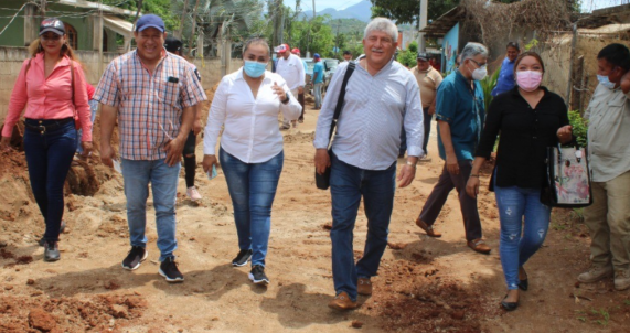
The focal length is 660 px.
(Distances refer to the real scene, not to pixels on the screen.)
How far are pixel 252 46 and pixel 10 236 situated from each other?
2760mm

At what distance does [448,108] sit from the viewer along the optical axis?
18.1 ft

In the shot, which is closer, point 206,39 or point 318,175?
point 318,175

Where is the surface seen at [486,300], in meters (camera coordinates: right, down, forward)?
(1.24, 0.97, 4.78)

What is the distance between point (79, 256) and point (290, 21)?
54242 millimetres

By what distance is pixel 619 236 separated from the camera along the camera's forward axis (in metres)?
4.76

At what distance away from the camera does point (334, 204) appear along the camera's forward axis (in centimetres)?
444

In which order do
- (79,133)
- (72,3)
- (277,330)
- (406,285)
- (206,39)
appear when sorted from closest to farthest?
(277,330) < (406,285) < (79,133) < (72,3) < (206,39)

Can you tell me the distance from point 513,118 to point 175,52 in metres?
3.97

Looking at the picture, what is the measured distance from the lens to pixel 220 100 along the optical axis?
4911mm

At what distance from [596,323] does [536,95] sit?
5.18ft

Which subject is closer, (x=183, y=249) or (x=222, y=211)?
(x=183, y=249)

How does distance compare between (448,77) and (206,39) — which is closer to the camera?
(448,77)

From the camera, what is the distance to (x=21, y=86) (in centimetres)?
518

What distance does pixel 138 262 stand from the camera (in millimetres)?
5156

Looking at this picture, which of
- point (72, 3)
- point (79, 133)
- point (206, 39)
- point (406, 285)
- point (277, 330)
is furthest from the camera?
point (206, 39)

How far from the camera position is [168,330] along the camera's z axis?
4113 millimetres

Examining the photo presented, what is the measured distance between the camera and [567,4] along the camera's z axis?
47.3ft

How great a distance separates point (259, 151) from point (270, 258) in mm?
1202

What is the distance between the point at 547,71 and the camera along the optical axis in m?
13.7

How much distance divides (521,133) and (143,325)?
2767mm

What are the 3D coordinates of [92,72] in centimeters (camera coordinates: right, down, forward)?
(-443, -188, 1313)

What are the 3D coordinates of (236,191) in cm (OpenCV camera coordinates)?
(-59, 19, 497)
